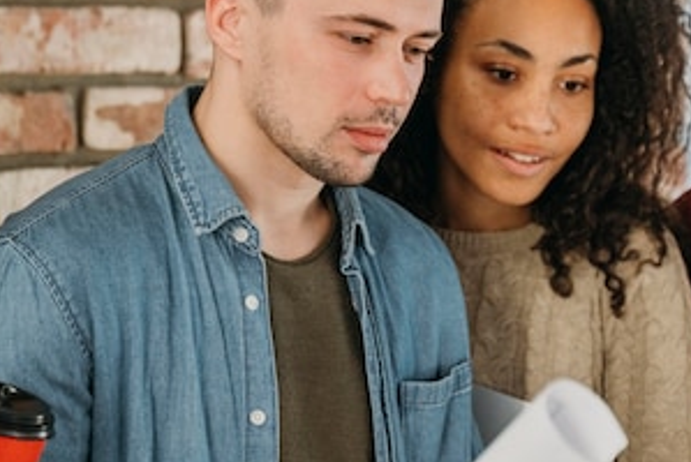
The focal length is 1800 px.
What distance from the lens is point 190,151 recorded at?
1537 millimetres

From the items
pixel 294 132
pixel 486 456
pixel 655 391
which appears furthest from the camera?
pixel 655 391

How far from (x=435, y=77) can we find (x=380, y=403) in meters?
0.44

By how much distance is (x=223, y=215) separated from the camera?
1511mm

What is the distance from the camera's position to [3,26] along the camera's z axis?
1949mm

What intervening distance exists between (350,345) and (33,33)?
0.61 m

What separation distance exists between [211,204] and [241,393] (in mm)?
162

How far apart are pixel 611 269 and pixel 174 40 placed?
602 mm

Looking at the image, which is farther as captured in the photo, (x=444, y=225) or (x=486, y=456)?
(x=444, y=225)

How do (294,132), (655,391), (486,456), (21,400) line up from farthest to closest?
(655,391) → (294,132) → (21,400) → (486,456)

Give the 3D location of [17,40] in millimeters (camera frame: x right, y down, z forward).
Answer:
(-356, -207, 1960)

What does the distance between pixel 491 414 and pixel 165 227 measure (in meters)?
0.41

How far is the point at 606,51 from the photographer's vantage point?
6.24ft

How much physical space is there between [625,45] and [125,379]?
28.6 inches

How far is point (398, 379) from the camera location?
158 cm

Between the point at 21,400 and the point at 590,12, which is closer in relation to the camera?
the point at 21,400

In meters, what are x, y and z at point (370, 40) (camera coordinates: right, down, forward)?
(0.02, -0.16, 1.54)

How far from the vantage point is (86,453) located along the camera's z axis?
142 cm

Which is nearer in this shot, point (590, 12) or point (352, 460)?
point (352, 460)

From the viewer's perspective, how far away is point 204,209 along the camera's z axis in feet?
4.96

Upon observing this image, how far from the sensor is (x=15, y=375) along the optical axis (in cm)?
138

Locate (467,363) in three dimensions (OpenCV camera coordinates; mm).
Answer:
(112, 122, 1653)

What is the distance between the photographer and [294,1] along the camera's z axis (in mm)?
1548
